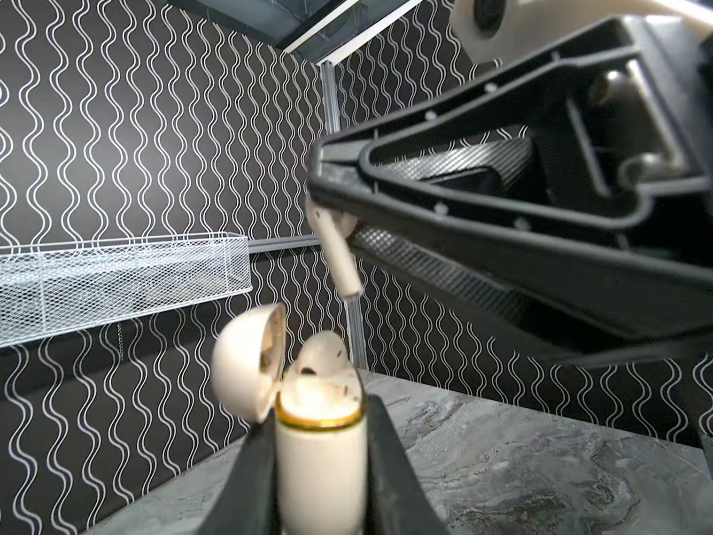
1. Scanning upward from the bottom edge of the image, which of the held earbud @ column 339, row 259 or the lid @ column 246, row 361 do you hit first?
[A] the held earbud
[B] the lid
B
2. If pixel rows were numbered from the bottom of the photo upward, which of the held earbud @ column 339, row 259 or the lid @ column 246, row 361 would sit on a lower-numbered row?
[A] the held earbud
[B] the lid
B
